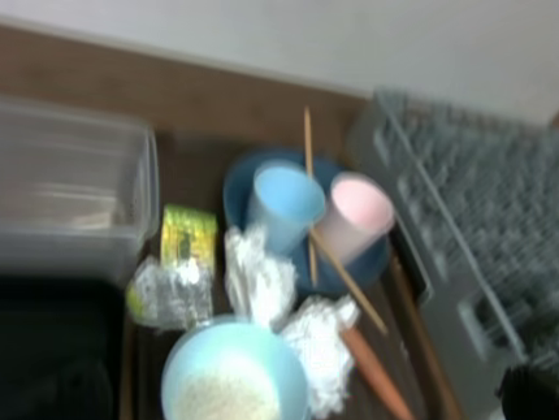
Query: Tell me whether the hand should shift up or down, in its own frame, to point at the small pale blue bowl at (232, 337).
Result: down
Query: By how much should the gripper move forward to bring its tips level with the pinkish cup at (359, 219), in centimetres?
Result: 37.5 centimetres
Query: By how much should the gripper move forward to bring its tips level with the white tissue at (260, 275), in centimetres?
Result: 25.5 centimetres
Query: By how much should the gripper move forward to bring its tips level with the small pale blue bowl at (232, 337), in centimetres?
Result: 22.2 centimetres
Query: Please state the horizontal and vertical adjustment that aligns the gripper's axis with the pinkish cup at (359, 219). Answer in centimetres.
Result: right by 6.1 centimetres / down by 12.7 centimetres
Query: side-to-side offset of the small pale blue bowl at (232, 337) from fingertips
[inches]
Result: left by 2.5 inches
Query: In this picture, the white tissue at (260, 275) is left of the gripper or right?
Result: left
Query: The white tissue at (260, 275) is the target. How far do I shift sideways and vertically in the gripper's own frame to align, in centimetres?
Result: left by 4.1 centimetres / down by 12.8 centimetres
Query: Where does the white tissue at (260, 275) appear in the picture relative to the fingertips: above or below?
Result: above
